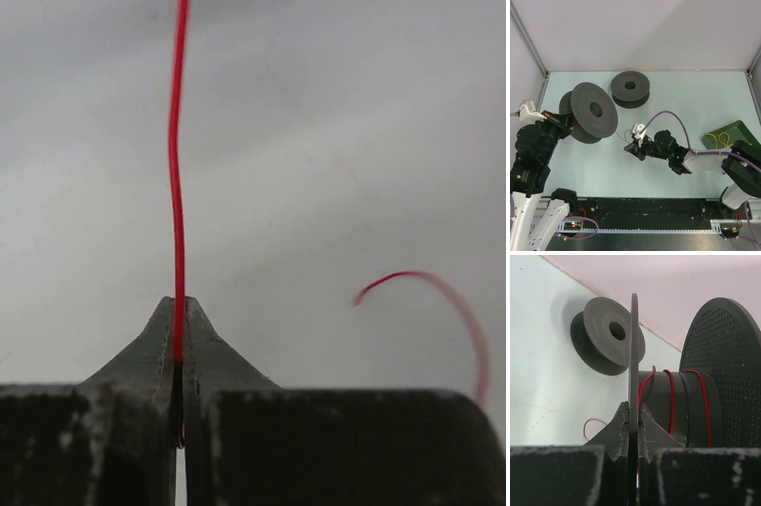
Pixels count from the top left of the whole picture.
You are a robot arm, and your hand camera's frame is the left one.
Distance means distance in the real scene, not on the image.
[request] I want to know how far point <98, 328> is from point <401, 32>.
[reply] Roughly 32.2 cm.
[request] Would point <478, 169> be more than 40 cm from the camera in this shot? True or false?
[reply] False.
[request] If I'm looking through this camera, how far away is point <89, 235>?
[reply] About 27.6 cm from the camera.
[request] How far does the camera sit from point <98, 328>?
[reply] Looks like 25.0 cm.
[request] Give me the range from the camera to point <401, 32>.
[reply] I'd estimate 37.6 cm.
